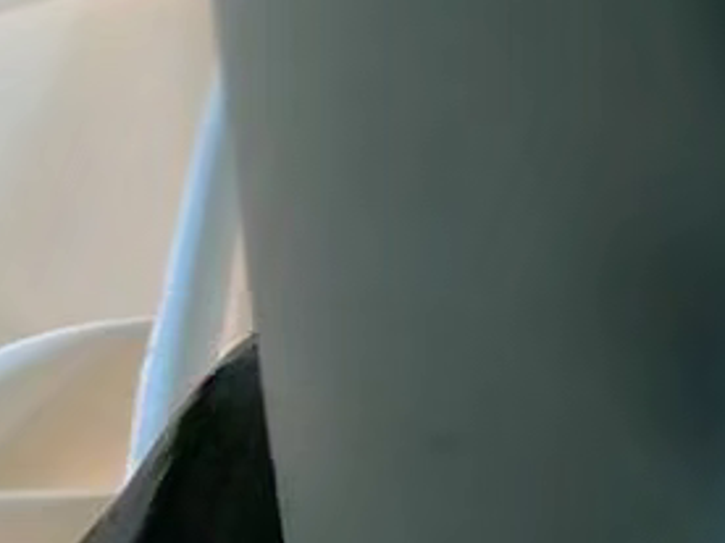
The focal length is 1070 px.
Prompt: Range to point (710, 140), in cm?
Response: 4.2 cm

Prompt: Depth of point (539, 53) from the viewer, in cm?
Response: 4.2 cm

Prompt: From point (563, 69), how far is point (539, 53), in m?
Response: 0.001 m

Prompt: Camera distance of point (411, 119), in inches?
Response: 1.8 in

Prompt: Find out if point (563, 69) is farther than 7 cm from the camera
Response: no

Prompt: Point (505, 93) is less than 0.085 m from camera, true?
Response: yes

